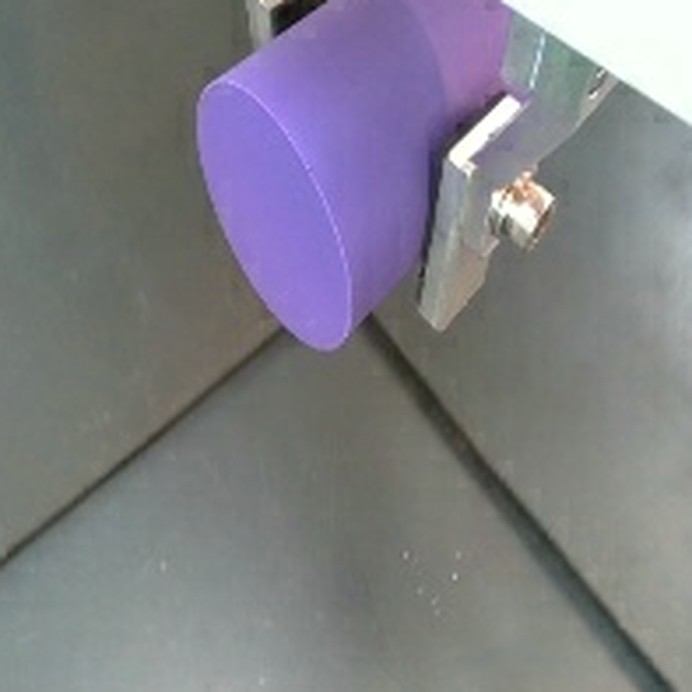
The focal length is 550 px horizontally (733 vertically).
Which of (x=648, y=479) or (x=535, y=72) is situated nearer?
(x=535, y=72)

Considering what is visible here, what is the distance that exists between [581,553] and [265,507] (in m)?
0.147

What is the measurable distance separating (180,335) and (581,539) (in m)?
0.202

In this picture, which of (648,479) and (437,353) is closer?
(648,479)

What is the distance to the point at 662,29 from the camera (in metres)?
0.064

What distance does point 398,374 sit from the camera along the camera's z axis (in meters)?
0.304

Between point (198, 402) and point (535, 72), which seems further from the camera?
point (198, 402)

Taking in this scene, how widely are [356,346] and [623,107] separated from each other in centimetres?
15.8

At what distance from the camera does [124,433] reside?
26.2cm

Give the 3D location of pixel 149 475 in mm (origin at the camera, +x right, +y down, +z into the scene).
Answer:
(-96, 48, 268)

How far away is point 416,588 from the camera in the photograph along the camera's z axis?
0.257 metres

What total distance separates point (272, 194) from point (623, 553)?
0.685ft

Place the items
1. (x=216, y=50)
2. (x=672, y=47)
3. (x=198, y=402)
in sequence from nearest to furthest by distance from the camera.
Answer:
(x=672, y=47) < (x=216, y=50) < (x=198, y=402)

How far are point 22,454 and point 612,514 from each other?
26.3 centimetres

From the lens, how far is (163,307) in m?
0.264

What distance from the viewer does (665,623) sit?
9.39 inches

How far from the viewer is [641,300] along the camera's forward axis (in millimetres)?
245

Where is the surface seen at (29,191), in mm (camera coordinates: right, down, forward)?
(-134, -49, 227)

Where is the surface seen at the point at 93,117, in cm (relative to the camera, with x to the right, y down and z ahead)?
(-11.2, -7.6, 23.7)

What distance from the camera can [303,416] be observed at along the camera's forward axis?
0.948 ft

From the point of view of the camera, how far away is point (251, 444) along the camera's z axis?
280mm

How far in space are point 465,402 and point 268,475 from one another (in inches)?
4.03

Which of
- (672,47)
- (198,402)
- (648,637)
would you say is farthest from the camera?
(198,402)
